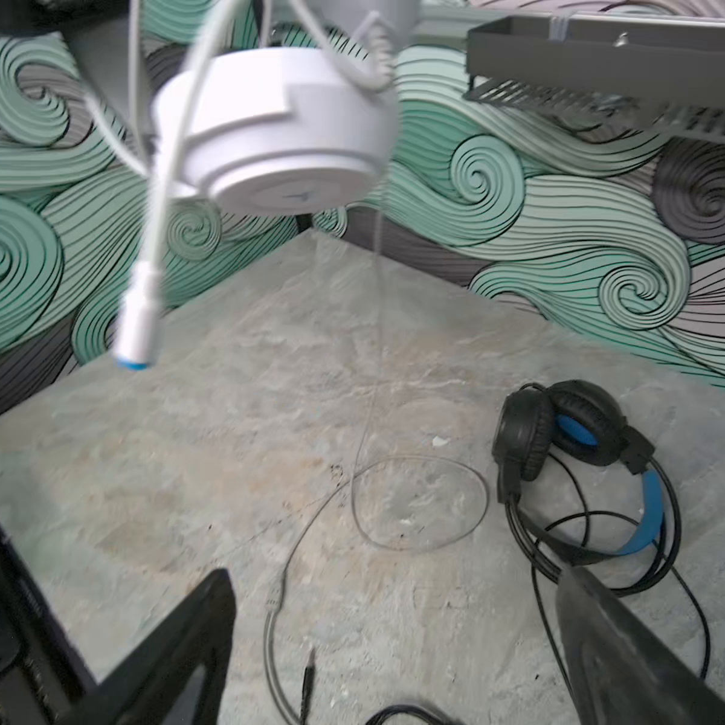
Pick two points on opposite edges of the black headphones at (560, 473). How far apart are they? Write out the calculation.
True span ≈ 17.7 cm
Edges: (498, 481), (649, 463)
Span in pixels = √((649 − 498)² + (481 − 463)²) = 152 px
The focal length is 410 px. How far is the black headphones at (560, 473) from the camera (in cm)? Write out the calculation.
Depth = focal length × true span / span in pixels = 410 × 17.7 / 152 = 47.7 cm
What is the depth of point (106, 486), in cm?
52.3
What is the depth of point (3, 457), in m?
0.56
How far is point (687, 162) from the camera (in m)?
0.51
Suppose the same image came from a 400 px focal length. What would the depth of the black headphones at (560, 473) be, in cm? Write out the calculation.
Depth = focal length × true span / span in pixels = 400 × 17.7 / 152 = 46.6 cm
